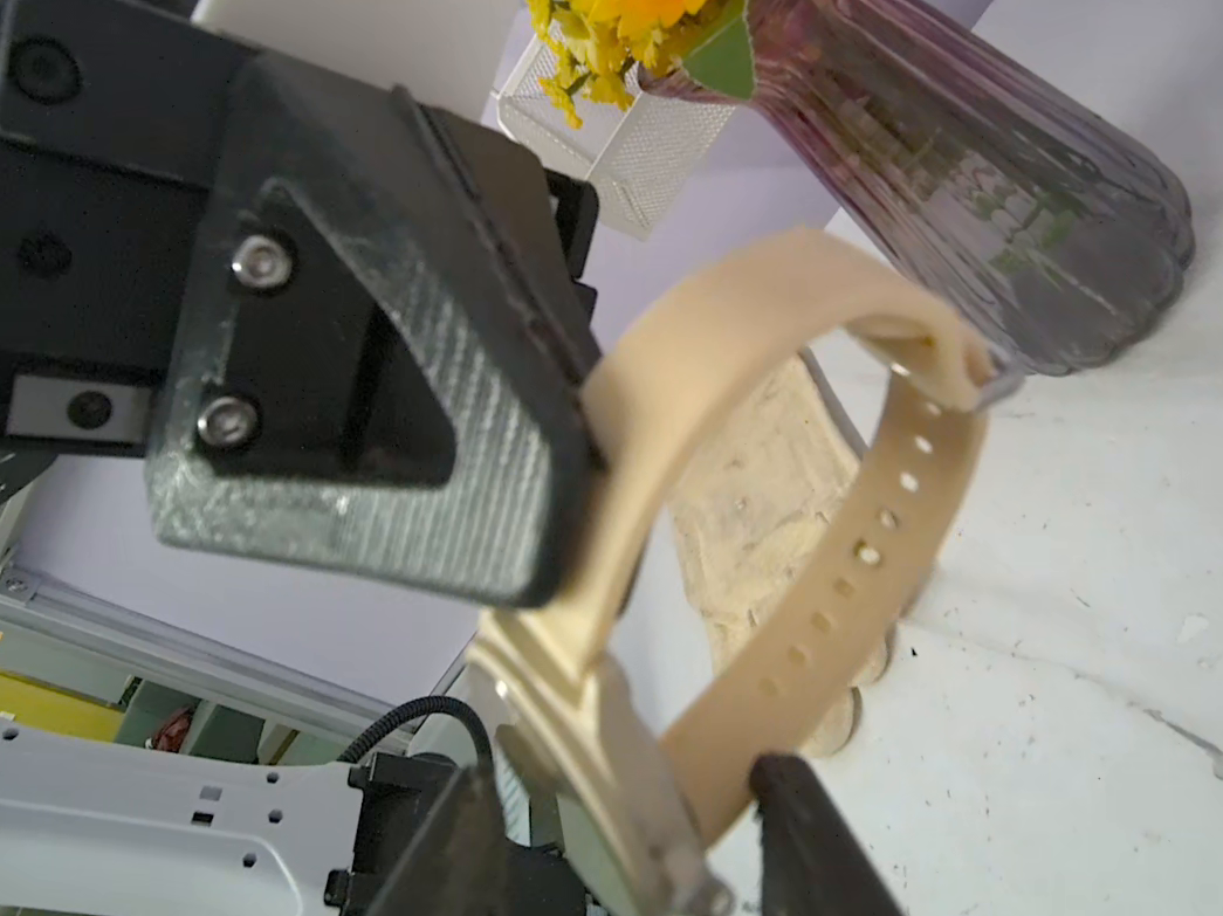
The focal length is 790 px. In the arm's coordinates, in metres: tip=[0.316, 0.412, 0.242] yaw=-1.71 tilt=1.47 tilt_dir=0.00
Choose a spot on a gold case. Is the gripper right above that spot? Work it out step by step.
Gold case: pixel (610, 787)
Where the gripper would land: below the image
Offset right in the image: about 0.021 m
Offset up in the image: about -0.012 m (measured in the arm's xy plane; from this camera angle, the point appears above the landing spot)
Image right, in the arm's axes = (cos(yaw), sin(yaw)) = (cos(-1.71), sin(-1.71)) = (-0.139, -0.990)
Image up, in the arm's axes = (-sin(yaw), cos(yaw)) = (0.990, -0.139)
Move = offset right * image right + offset up * image up = 0.021 * (-0.139, -0.990) + (-0.012) * (0.990, -0.139) = (-0.015, -0.019) m
Goal = tip + move = (0.316, 0.412) + (-0.015, -0.019) = (0.301, 0.393) m
Distance to move = sqrt((-0.015)^2 + (-0.019)^2) = 0.024 m
Lined up (within 0.02 m)? 0.024 >= 0.02, so no
